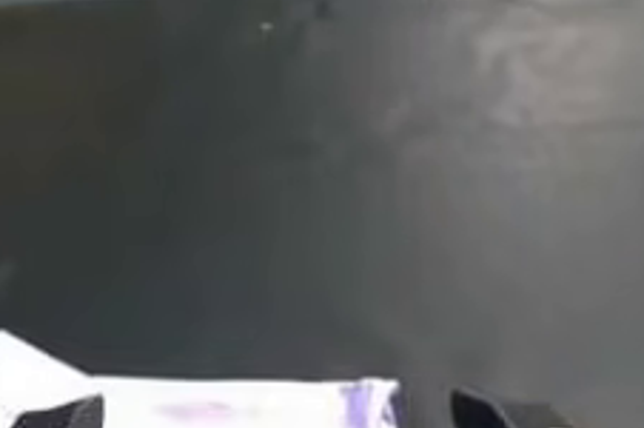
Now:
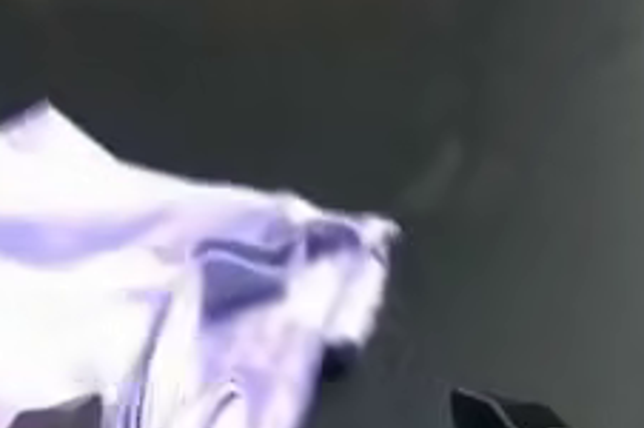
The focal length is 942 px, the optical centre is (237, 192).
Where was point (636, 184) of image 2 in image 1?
[159, 202]
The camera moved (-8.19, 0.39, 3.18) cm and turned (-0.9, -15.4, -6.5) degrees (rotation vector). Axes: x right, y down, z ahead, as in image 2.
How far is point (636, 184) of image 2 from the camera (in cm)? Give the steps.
Same point in image 1: (159, 202)
Lens distortion: small
Without the rotation = (159, 202) rotated by (0.9, 15.4, 6.5) degrees = (414, 193)
Parallax in x = 414 - 636 = -222 px
Pixels from centre = 414 - 237 = 177 px
Depth = (focal length * move right - pixels from centre * move ahead) / parallax = (942 * (-8.19) - 177 * 3.18) / (-222) = (-7714.98 - 562.86) / (-222) = -8277.84 / (-222) = 37.3 cm
